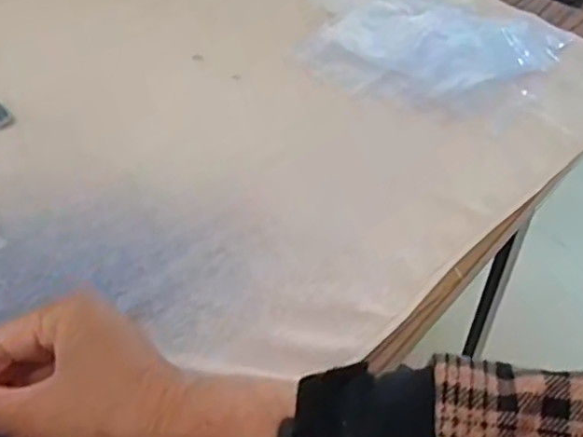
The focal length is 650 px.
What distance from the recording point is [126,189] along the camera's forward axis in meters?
0.559

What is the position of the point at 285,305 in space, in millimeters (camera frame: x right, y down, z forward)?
(-3, 62, 469)

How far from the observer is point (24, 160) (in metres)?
0.582

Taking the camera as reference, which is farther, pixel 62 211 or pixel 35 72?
pixel 35 72

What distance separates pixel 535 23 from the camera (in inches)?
28.86

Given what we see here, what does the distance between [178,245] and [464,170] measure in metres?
0.256

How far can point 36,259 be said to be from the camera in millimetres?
503

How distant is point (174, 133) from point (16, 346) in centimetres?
31.8

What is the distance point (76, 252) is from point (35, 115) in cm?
18.1

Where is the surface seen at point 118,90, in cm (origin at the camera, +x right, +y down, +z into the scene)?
(-16.7, -12.5, 64.9)

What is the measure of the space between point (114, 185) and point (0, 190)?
3.47 inches

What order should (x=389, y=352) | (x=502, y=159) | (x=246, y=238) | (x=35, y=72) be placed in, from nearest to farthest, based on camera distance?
(x=389, y=352)
(x=246, y=238)
(x=502, y=159)
(x=35, y=72)

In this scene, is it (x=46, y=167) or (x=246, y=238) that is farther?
(x=46, y=167)

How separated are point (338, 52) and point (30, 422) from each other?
50.2cm

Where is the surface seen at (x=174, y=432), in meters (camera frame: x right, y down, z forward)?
(-0.052, 0.097, 0.302)

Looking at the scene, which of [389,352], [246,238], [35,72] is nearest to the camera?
[389,352]

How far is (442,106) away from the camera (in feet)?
2.028

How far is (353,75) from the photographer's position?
677mm

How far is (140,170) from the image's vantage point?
57.7 cm

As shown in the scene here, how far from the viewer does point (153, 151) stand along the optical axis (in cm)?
59.5

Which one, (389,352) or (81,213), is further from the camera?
(81,213)

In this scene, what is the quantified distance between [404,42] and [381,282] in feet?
1.082

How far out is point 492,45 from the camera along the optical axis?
27.23 inches
